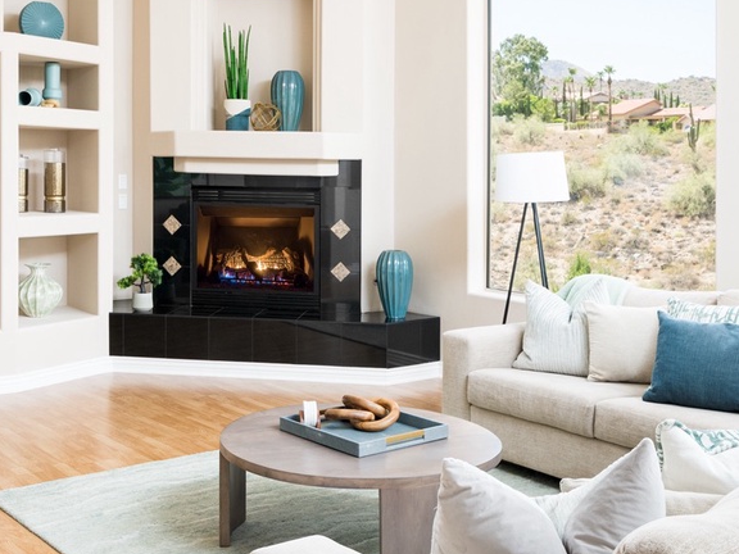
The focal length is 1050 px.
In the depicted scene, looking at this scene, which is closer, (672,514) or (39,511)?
(672,514)

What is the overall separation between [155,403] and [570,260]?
7.99ft

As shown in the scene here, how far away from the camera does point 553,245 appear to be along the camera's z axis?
241 inches

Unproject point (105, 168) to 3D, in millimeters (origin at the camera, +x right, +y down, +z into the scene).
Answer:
(-1609, -661, 6241)

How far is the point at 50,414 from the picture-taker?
206 inches

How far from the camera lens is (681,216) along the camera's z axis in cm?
550

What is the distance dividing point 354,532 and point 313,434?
45cm

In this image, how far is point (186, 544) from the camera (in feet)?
11.4

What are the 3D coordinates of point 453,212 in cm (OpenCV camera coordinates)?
(50, -40, 650)

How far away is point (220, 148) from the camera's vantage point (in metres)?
6.42

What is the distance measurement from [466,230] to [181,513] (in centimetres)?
315

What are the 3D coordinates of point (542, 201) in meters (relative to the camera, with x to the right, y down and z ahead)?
(0.88, -0.39, 5.55)

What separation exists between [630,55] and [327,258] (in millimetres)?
2164

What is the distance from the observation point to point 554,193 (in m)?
5.33

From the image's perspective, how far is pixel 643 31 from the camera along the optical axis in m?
5.65

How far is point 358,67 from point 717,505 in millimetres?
5255

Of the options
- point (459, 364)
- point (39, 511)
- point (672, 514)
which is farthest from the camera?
point (459, 364)

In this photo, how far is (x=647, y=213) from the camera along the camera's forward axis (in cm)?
565

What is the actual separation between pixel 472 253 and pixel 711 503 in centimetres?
469

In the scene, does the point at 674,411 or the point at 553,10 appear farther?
the point at 553,10

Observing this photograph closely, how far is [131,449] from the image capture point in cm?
466

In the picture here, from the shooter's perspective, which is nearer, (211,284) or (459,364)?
(459,364)

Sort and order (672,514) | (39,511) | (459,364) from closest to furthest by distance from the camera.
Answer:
(672,514)
(39,511)
(459,364)
